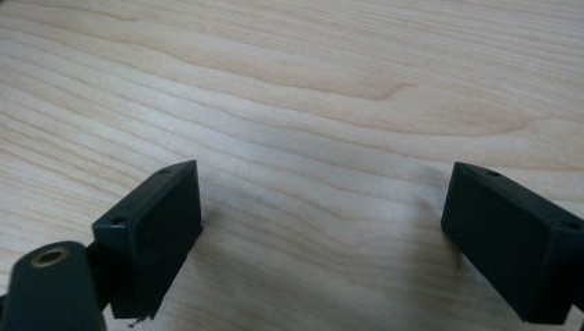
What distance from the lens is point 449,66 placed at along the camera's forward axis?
0.437 feet

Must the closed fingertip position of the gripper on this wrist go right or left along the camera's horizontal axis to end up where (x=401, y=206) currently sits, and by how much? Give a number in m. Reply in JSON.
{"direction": "right", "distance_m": 0.030}

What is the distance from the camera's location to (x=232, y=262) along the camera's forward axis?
9.8cm

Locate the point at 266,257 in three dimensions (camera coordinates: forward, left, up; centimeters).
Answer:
(9.9, 0.8, -3.0)

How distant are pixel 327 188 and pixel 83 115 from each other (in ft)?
0.344

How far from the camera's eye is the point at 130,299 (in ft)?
0.204

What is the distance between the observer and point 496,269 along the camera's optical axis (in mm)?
71

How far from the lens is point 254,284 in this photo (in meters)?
0.095

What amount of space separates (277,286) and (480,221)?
0.061 metres

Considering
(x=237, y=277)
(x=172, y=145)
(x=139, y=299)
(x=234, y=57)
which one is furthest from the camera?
(x=234, y=57)

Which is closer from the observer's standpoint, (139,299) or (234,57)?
(139,299)

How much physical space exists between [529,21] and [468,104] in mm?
65

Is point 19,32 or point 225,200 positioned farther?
point 19,32

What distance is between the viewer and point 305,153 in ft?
0.377

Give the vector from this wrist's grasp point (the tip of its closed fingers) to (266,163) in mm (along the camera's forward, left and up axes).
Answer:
(1, 18, 7)

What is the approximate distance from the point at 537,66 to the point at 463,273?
4.05 inches

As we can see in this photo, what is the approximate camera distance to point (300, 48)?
13.9cm

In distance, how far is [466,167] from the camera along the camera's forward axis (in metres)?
0.082

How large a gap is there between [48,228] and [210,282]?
0.199ft

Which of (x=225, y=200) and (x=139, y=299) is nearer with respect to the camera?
(x=139, y=299)

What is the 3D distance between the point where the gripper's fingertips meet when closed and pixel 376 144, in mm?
29

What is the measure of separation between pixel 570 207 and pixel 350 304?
87 mm

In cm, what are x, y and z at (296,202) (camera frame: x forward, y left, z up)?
(10.7, -0.2, -1.3)

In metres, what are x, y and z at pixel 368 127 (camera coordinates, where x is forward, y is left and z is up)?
(0.120, -0.031, 0.015)

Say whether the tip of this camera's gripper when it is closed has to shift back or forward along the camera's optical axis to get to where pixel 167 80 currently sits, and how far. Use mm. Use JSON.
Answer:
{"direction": "forward", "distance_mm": 19}

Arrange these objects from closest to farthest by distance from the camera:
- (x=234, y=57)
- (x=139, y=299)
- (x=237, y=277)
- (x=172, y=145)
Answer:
(x=139, y=299), (x=237, y=277), (x=172, y=145), (x=234, y=57)

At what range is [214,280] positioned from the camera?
3.77 inches
